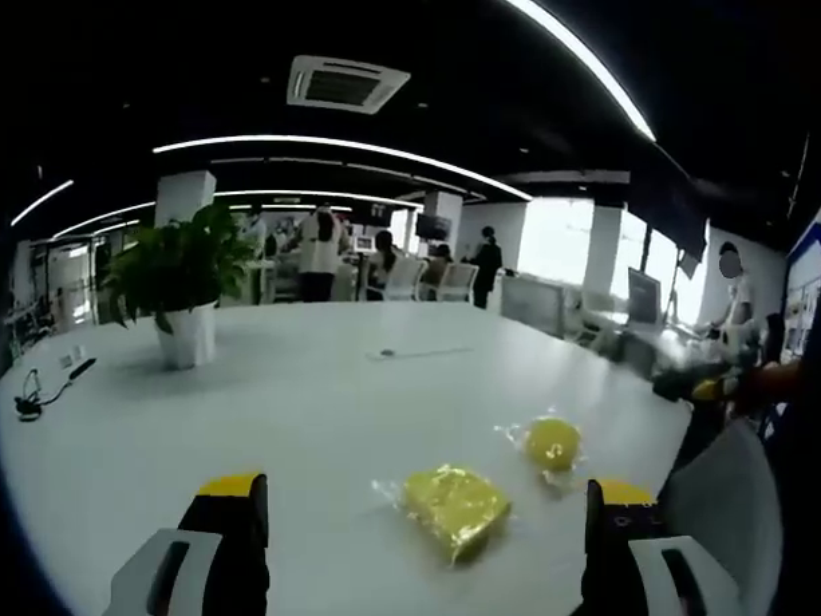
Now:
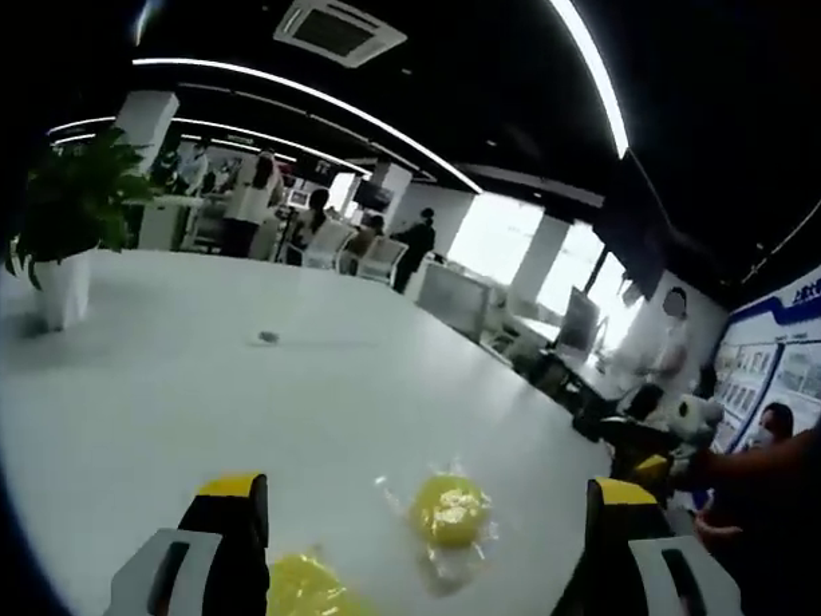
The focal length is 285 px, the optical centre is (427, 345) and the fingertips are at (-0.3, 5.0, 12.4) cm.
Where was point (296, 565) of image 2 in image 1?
[452, 473]
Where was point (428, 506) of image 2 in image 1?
[538, 440]
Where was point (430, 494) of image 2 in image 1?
[540, 431]
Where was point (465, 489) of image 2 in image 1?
[564, 424]
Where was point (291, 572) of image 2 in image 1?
[446, 476]
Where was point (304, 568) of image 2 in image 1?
[456, 473]
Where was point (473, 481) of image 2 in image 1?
[569, 422]
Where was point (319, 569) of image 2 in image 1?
[468, 474]
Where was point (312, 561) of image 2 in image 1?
[460, 471]
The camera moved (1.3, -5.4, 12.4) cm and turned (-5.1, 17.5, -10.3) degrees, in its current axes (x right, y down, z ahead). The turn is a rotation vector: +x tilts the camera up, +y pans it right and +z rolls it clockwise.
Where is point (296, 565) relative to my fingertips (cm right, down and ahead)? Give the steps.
Match in image 1: (452, 473)
Lens distortion: too large to triangulate
Estimated depth ≈ 14.2 cm
Right of the camera ≈ -9.5 cm
Down from the camera ≈ 15.9 cm
From the fingertips = (right, down, depth) - fingertips = (-9.5, 15.9, 14.2) - (-0.3, 5.0, 12.4) = (-9.2, 10.9, 1.8) cm
If I closed now, would that point be between the fingertips? no
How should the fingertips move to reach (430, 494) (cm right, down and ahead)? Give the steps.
Match in image 1: (540, 431)
Lens distortion: small
Without the rotation = (540, 431) rotated by (5.1, -17.5, 10.3) degrees = (433, 409)
Disparity in y = 409 - 494 = -85 px
Pixels from centre = 409 - 345 = 64 px
Depth = (focal length × move down - pixels from centre × move ahead) / disparity = (285 × (-5.4) - 64 × 12.4) / (-85) = (-1539 - 793.6) / (-85) = -2332.6 / (-85) = 27.4 cm
Right of the camera ≈ 0.3 cm
Down from the camera ≈ 15.9 cm
From the fingertips = (right, down, depth) - fingertips = (0.3, 15.9, 27.4) - (-0.3, 5.0, 12.4) = (0.6, 10.9, 15.0) cm
If I closed now, would that point be between the fingertips? no
